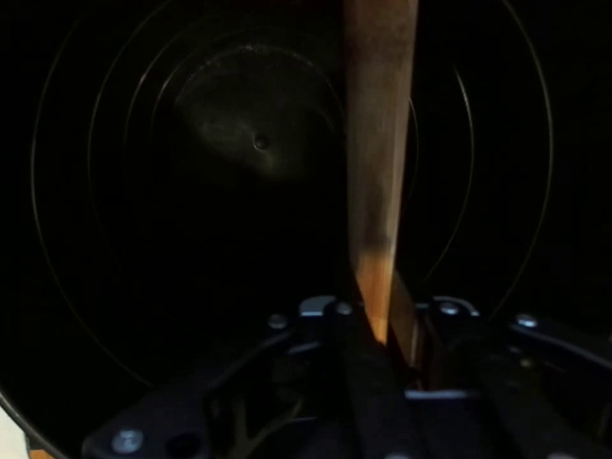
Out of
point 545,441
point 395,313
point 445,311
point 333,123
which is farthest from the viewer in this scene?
point 333,123

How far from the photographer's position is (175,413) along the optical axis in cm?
8.8

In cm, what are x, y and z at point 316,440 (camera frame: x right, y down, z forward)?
(0.2, 3.8, 8.5)

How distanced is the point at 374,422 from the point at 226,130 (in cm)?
36.2

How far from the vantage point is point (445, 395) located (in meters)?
0.098

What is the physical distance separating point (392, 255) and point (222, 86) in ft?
0.952

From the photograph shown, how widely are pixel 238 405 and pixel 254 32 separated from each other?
13.69 inches

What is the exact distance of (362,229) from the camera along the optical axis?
0.516 ft

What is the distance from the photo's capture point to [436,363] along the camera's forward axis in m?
0.123

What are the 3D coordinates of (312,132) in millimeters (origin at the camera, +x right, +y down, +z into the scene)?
(6, -90, 431)

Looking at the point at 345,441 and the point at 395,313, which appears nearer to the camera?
the point at 345,441

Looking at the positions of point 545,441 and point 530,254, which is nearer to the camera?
point 545,441

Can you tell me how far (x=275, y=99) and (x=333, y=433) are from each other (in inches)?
14.28

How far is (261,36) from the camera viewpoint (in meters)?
0.389

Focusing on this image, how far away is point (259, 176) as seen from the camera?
16.87 inches

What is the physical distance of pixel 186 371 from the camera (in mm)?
102

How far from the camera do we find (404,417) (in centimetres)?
8.0

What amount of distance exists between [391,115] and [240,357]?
0.080 meters

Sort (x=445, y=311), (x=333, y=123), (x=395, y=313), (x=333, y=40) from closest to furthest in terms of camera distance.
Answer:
(x=445, y=311) < (x=395, y=313) < (x=333, y=40) < (x=333, y=123)

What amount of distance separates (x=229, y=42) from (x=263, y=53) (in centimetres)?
3.1

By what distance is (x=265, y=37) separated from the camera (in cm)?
39.0

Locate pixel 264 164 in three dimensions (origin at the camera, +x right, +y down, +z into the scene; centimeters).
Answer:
(-3.8, -5.9, 42.8)

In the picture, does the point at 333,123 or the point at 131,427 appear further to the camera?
the point at 333,123
